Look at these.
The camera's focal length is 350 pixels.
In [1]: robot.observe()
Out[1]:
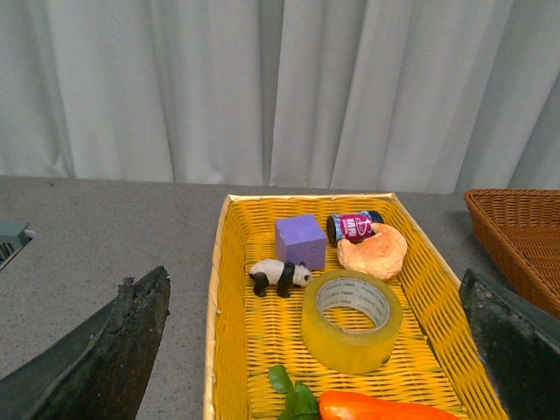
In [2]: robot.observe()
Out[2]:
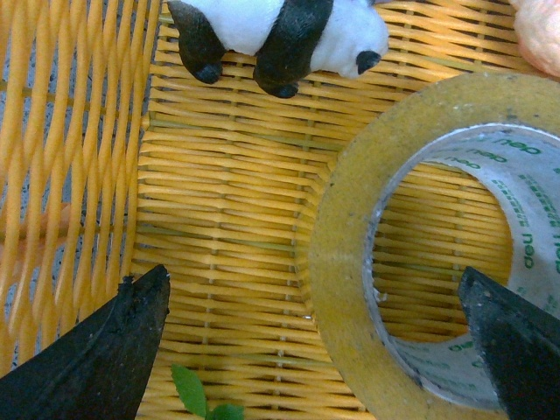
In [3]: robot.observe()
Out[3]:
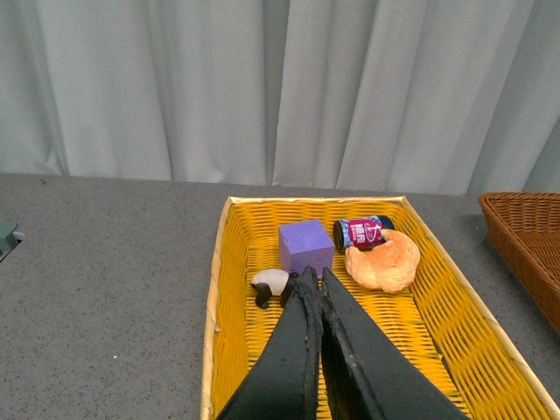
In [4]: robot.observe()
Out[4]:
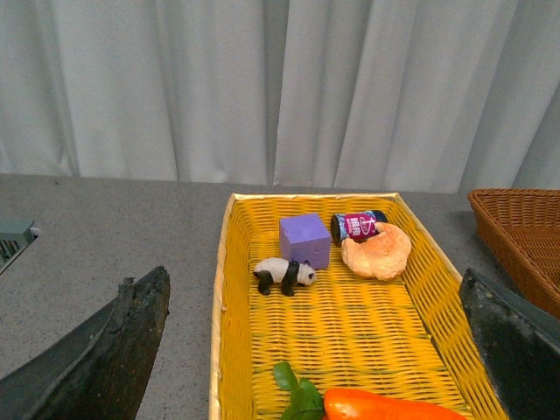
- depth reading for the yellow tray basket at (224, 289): 382 millimetres
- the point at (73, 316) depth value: 419 millimetres
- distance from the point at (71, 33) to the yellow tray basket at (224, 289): 507 millimetres
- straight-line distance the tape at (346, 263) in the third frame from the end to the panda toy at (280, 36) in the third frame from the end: 71 millimetres
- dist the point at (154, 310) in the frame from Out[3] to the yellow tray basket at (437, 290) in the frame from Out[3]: 343 millimetres
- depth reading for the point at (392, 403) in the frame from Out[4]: 309 millimetres
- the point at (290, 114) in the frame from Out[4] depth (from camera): 611 millimetres
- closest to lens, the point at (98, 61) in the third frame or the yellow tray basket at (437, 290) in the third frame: the yellow tray basket at (437, 290) in the third frame
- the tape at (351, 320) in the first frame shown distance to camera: 433 millimetres
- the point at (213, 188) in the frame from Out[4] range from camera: 696 millimetres
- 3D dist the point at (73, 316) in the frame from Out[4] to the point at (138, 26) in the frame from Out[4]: 448 millimetres
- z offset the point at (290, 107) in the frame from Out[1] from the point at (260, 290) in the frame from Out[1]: 154 millimetres
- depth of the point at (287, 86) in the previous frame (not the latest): 547 millimetres
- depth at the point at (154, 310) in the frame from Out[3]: 420 millimetres
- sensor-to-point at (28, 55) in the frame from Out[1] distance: 593 millimetres
